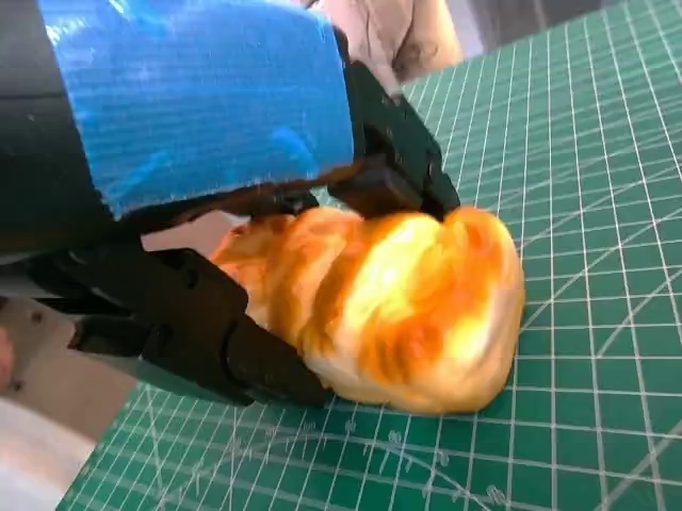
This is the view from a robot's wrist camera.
Say which is nearer to the lens: the spot at (639, 64) or the spot at (182, 474).

the spot at (182, 474)

Say which is nearer to the lens: the spot at (353, 368) or the spot at (136, 493).

the spot at (353, 368)

Say which is nearer to the lens: the spot at (521, 76) or the spot at (541, 467).

the spot at (541, 467)

Estimate how far from the lens the spot at (631, 286) is. Roughly is fine.

12 centimeters

Find the distance between the spot at (182, 474) and the spot at (521, 76). Roughly is fine.

26 centimeters

